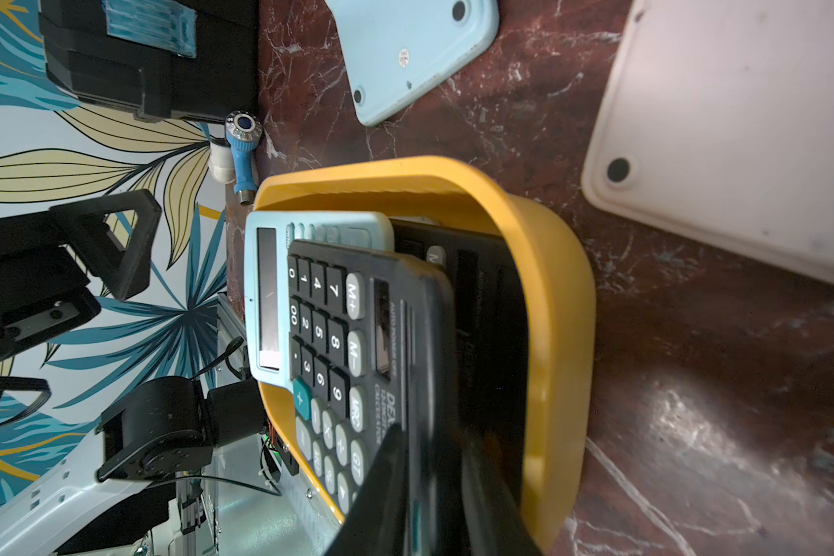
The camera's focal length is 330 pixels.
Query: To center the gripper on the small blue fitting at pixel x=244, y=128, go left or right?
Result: Going by the photo, left.
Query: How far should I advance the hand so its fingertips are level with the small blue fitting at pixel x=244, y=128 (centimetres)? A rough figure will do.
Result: 36 cm forward.
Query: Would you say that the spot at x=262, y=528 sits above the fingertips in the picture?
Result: No.
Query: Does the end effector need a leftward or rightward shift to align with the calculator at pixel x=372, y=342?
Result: Left for the calculator at pixel x=372, y=342.
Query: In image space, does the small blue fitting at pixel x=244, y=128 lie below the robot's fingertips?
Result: No.
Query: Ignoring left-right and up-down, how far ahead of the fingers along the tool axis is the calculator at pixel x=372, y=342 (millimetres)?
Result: Close to 36 mm.
